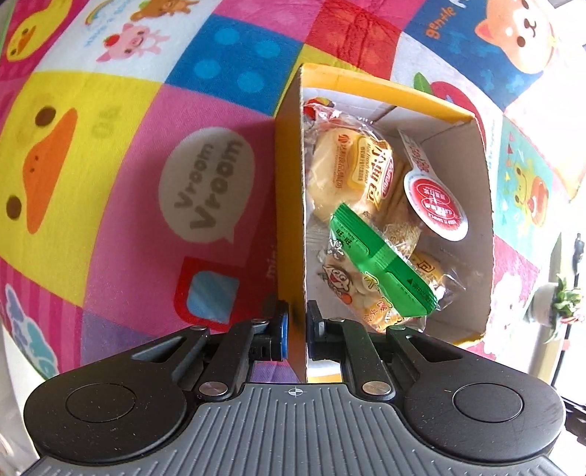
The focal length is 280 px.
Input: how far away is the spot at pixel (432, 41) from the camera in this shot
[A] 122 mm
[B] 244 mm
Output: [B] 244 mm
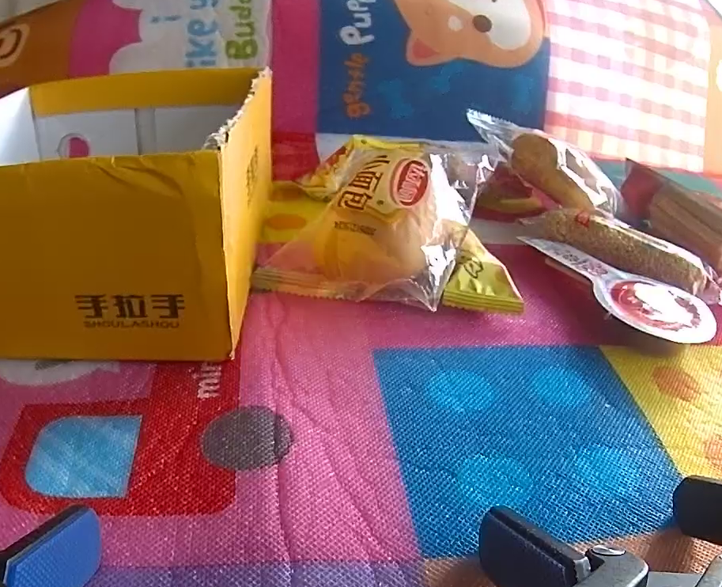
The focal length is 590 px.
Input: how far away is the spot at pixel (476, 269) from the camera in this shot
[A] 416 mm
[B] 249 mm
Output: [B] 249 mm
